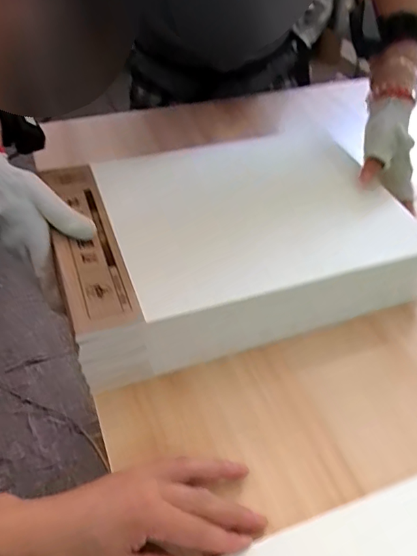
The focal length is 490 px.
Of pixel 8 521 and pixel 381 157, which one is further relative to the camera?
pixel 381 157

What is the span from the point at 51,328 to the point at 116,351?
1.137 metres

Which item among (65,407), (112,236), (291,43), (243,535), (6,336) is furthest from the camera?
(6,336)

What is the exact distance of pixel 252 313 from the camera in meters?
0.465

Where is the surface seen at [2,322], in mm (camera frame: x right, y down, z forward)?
(-647, 141, 1569)

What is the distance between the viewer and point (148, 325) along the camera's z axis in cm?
42.5

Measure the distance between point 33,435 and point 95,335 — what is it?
102.5cm

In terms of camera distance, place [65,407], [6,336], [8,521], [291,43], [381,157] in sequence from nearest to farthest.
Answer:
[8,521], [381,157], [291,43], [65,407], [6,336]

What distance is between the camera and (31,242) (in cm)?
49.8

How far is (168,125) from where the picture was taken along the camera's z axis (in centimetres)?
90.6

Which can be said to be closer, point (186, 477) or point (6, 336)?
point (186, 477)

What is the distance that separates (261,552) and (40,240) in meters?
0.344

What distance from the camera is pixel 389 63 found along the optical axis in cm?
61.3

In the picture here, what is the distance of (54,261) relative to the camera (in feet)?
1.597

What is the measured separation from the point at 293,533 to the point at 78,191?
0.412 m

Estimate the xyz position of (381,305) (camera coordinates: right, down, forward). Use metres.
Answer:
(0.187, 0.030, 0.528)

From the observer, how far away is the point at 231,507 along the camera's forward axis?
361mm

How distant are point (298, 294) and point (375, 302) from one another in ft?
0.349

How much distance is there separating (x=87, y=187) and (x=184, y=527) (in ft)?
1.239

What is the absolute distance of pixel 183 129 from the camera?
0.920 meters

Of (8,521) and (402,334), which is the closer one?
(8,521)

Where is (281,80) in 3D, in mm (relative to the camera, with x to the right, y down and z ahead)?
(139, -377, 961)

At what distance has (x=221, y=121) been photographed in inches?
36.62
